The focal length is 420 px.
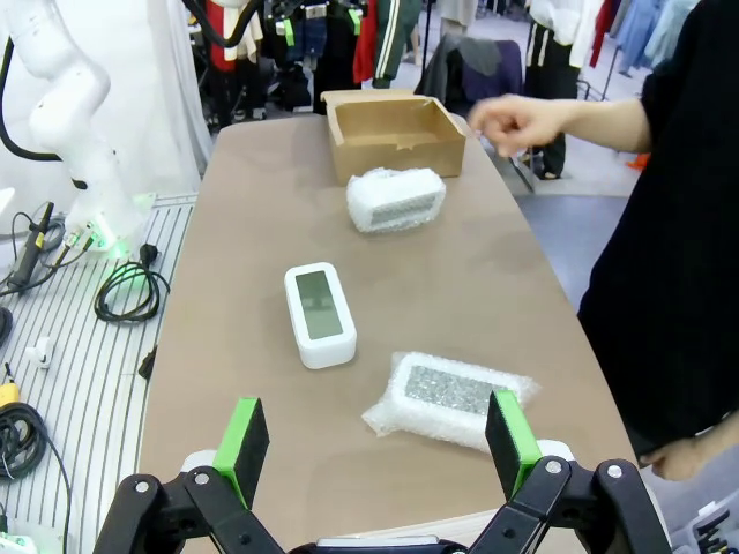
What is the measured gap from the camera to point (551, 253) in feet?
6.524

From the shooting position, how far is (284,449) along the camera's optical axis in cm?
43.8

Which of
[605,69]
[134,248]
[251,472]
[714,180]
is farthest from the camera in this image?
[605,69]

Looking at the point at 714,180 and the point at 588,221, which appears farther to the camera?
the point at 588,221

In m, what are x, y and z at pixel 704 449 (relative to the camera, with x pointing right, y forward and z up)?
(0.549, 0.495, -0.267)

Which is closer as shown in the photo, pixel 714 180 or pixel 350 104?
pixel 714 180

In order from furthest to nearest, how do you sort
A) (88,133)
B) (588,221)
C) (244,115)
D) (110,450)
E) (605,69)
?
(605,69)
(244,115)
(588,221)
(88,133)
(110,450)

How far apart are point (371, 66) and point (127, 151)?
3.629 ft

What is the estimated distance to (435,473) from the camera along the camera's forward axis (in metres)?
0.422

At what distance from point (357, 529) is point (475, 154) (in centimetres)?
75.9

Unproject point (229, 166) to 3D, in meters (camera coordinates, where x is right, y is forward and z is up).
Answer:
(-0.292, 0.812, 0.248)

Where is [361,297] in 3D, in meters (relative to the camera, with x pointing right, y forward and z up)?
(-0.012, 0.588, -0.014)

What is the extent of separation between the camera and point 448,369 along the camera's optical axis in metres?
0.448

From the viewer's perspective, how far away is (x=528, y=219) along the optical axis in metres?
2.154

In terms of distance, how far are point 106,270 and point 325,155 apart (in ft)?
1.765

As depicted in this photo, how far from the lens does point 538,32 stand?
1923 millimetres

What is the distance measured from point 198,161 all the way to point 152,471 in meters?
2.034

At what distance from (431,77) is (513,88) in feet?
1.782

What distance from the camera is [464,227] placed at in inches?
27.22

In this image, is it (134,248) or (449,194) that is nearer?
(449,194)

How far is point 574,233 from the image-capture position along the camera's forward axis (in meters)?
2.095

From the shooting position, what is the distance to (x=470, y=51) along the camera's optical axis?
217.5cm

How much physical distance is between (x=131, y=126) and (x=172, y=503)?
1739 mm
